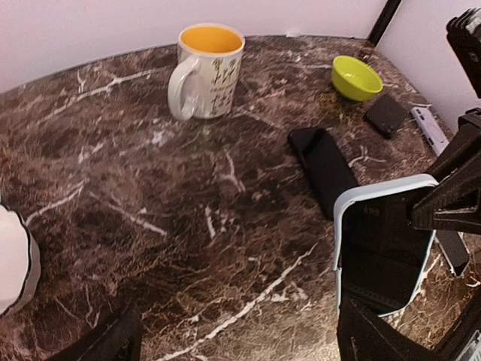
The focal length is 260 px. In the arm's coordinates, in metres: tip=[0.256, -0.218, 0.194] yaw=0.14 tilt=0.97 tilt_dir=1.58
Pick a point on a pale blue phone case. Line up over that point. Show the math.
Pale blue phone case: pixel (376, 190)
Where the gripper would land: (208, 320)
Offset right in the picture: about 0.080 m
Offset up in the picture: about 0.062 m
Picture right, in the arm's axes = (cos(yaw), sin(yaw)) = (cos(0.14), sin(0.14)) = (0.990, 0.140)
Picture up, in the arm's axes = (-sin(yaw), cos(yaw)) = (-0.140, 0.990)
Move = offset right * picture right + offset up * picture up = 0.080 * (0.990, 0.140) + 0.062 * (-0.140, 0.990) = (0.071, 0.073) m
Target = tip + move = (0.256, -0.218) + (0.071, 0.073) = (0.327, -0.145) m
Length of the move = sqrt(0.071^2 + 0.073^2) = 0.102 m
Lined up to begin with (within 0.02 m)? 0.102 >= 0.02, so no
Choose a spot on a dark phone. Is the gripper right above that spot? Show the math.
Dark phone: pixel (379, 249)
Where the gripper would land: (208, 320)
Offset right in the picture: about 0.104 m
Offset up in the picture: about 0.038 m
Picture right, in the arm's axes = (cos(yaw), sin(yaw)) = (cos(0.14), sin(0.14)) = (0.990, 0.140)
Picture up, in the arm's axes = (-sin(yaw), cos(yaw)) = (-0.140, 0.990)
Move = offset right * picture right + offset up * picture up = 0.104 * (0.990, 0.140) + 0.038 * (-0.140, 0.990) = (0.098, 0.052) m
Target = tip + move = (0.256, -0.218) + (0.098, 0.052) = (0.354, -0.166) m
Length of the move = sqrt(0.098^2 + 0.052^2) = 0.111 m
Lined up (within 0.02 m)? 0.111 >= 0.02, so no
